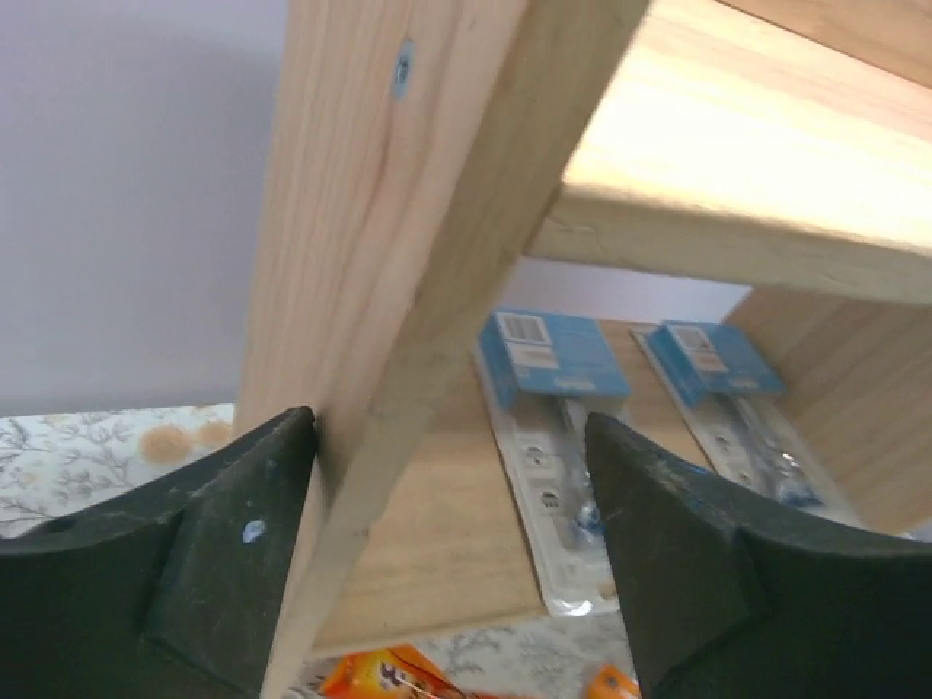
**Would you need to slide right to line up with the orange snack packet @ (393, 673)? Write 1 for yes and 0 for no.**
0

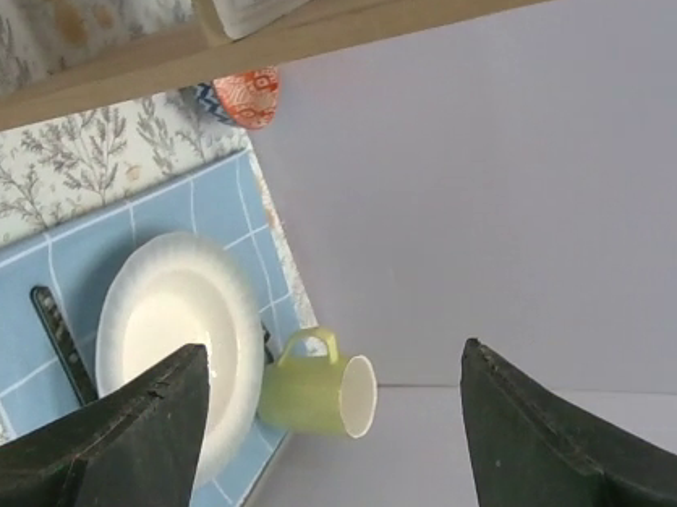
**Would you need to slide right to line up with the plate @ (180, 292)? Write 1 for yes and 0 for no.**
0

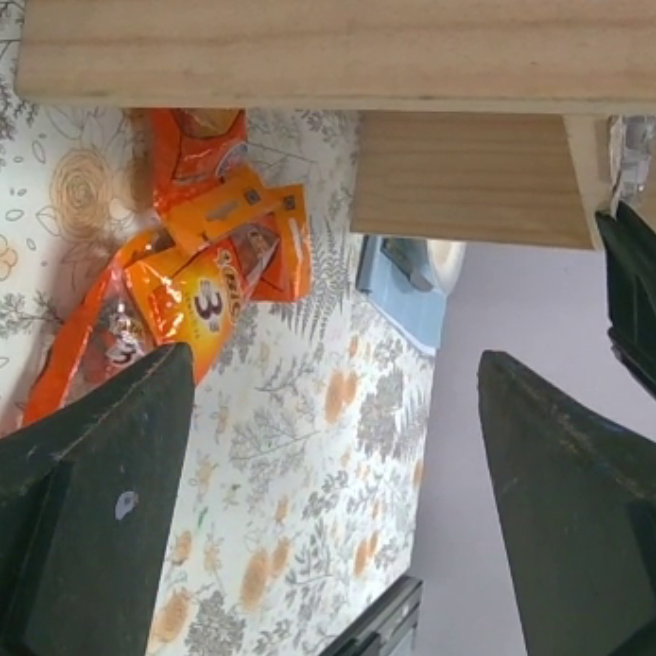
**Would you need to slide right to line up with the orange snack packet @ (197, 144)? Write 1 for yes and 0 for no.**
0

